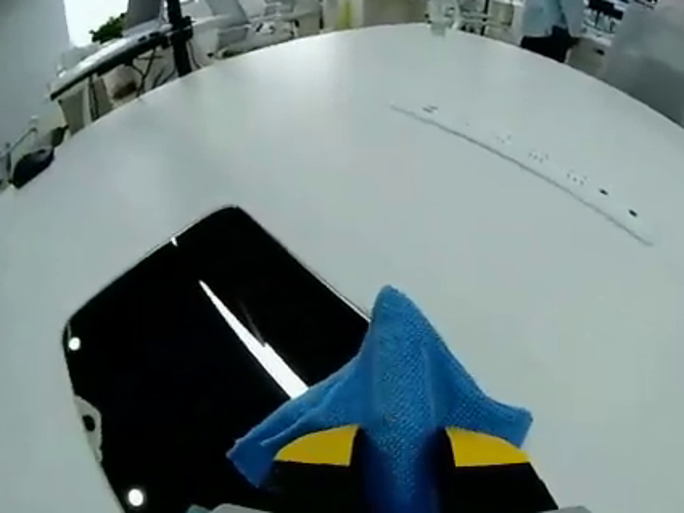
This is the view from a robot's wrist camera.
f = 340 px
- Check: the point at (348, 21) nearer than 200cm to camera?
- No.
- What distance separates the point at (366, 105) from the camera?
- The point at (366, 105) has a depth from the camera of 36.2cm.
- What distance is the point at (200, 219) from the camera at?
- From the viewpoint of this photo, the point at (200, 219) is 23.2cm away.
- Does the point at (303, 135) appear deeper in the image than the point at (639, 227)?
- Yes.
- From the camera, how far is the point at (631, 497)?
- In camera coordinates, the point at (631, 497) has a depth of 8.6cm.
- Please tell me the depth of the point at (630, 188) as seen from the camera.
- In this image, the depth of the point at (630, 188) is roughly 25.1cm.
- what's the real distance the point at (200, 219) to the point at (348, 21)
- From the point at (200, 219) to the point at (348, 21) it is 420.1cm.
